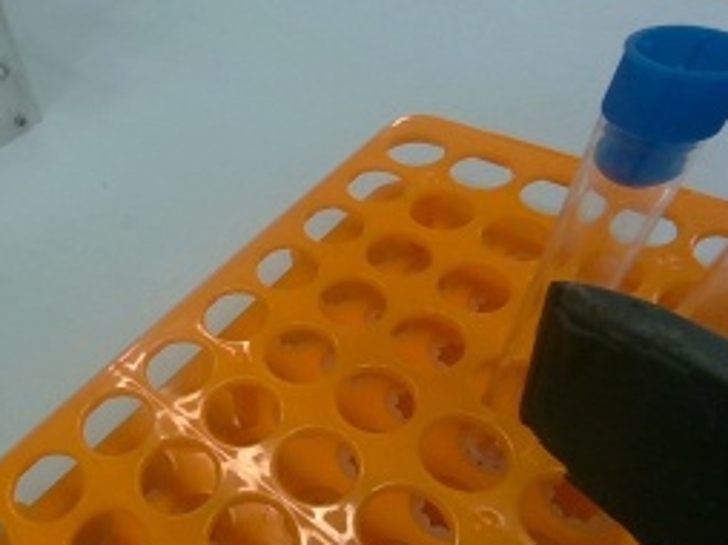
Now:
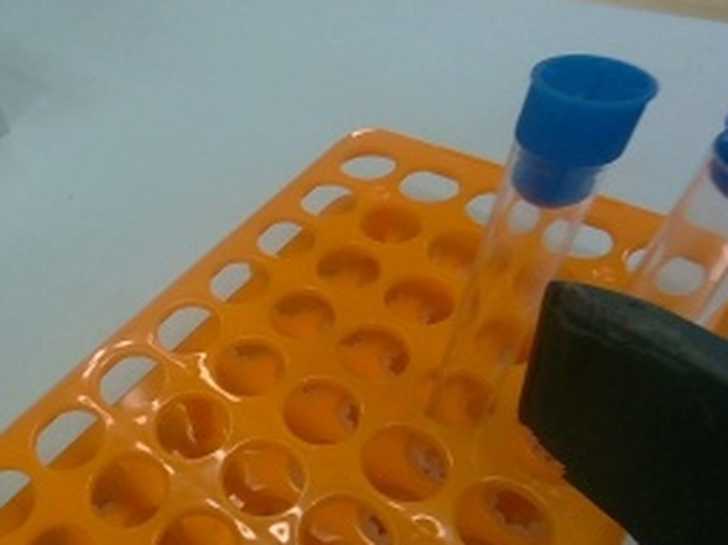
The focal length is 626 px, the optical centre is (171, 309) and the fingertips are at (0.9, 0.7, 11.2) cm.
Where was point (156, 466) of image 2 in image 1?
[205, 451]
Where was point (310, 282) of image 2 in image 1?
[359, 269]
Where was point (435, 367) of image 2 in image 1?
[493, 357]
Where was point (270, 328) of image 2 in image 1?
[319, 314]
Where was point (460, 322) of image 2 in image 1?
[523, 311]
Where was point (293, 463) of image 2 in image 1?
[345, 452]
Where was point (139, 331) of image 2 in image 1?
[183, 317]
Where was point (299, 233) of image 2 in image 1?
[345, 219]
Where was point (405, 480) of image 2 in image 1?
[458, 471]
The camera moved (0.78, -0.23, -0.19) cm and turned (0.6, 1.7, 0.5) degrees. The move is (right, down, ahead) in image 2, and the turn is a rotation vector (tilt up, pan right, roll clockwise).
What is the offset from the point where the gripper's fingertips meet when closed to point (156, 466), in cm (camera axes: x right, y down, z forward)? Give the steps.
Match in image 1: (205, 451)
Lens distortion: small
Corrected for the turn = (205, 451) rotated by (-0.6, -1.7, -0.5) degrees = (188, 458)
Shift in x = 188 - 156 = 32 px
Pixels from centre = 188 - 171 = 17 px
Depth = (focal length × move right - pixels from centre × move ahead) / shift = (626 × 0.78 - 17 × (-0.19)) / 32 = (488.28 - (-3.23)) / 32 = 491.51 / 32 = 15.4 cm
Right of the camera = (x - centre x) × depth / focal length = (156 - 171) × 15.4 / 626 = -0.4 cm
Down from the camera = (y - centre y) × depth / focal length = (466 - 309) × 15.4 / 626 = 3.9 cm
From the fingertips = (right, down, depth) - fingertips = (-0.4, 3.9, 15.4) - (0.9, 0.7, 11.2) = (-1.3, 3.2, 4.2) cm
If I closed now, would that point be between the fingertips? no
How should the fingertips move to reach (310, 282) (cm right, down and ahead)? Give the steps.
Match in image 1: (359, 269)
Lens distortion: small
Corrected for the turn = (359, 269) rotated by (-0.6, -1.7, -0.5) degrees = (338, 274)
Shift in x = 338 - 310 = 28 px
Pixels from centre = 338 - 171 = 167 px
Depth = (focal length × move right - pixels from centre × move ahead) / shift = (626 × 0.78 - 167 × (-0.19)) / 28 = (488.28 - (-31.73)) / 28 = 520.01 / 28 = 18.6 cm
Right of the camera = (x - centre x) × depth / focal length = (310 - 171) × 18.6 / 626 = 4.1 cm
Down from the camera = (y - centre y) × depth / focal length = (282 - 309) × 18.6 / 626 = -0.8 cm
From the fingertips = (right, down, depth) - fingertips = (4.1, -0.8, 18.6) - (0.9, 0.7, 11.2) = (3.2, -1.5, 7.4) cm
If I closed now, would that point be between the fingertips? no
